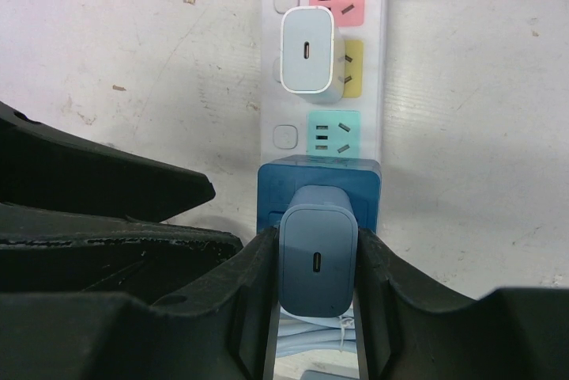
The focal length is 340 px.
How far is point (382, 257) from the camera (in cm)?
10.2
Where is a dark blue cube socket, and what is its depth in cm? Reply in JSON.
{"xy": [273, 186], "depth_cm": 16.4}
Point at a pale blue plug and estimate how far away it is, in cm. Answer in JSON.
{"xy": [318, 238], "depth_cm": 12.0}
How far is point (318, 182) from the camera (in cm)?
15.9
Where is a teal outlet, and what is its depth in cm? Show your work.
Pixel: (335, 133)
Opposite edges: (307, 134), (360, 134)
Span in pixels = 360 - 307 = 53 px
Physical span ≈ 3.4 cm
Distance = focal length * physical span / span in pixels = 340 * 3.4 / 53 = 21.8 cm
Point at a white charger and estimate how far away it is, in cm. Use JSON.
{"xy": [308, 47], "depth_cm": 17.0}
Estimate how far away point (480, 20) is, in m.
0.216
